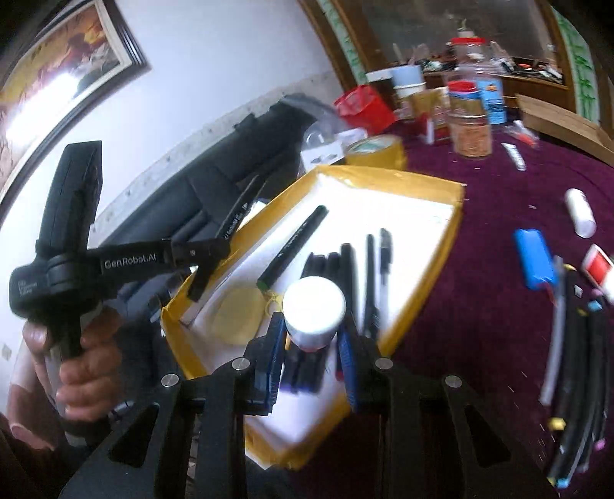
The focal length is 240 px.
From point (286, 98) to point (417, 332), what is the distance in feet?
4.896

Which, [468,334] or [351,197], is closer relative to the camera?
[468,334]

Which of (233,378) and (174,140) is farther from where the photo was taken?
(174,140)

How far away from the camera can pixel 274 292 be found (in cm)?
25.1

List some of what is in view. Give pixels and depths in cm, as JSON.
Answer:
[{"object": "purple tablecloth", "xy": [480, 269], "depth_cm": 18.3}, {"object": "yellow-rimmed tray", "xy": [453, 192], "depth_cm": 22.7}]

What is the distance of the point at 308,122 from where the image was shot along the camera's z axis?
1.220 meters

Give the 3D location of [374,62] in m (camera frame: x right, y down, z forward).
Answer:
(0.429, -1.273, 1.087)

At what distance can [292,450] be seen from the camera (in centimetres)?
10.3

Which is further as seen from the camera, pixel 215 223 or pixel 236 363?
pixel 215 223

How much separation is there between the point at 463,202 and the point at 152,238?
1152 millimetres

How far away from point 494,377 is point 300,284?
15.9cm

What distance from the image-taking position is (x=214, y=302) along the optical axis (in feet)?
0.896

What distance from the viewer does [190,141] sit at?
1.087 meters

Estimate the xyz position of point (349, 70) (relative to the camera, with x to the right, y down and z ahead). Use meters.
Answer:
(0.297, -1.358, 1.276)

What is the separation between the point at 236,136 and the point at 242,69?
1.709 ft

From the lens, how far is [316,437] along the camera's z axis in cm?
11.2

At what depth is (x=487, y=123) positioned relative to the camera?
25.4cm

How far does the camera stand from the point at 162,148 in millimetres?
1005
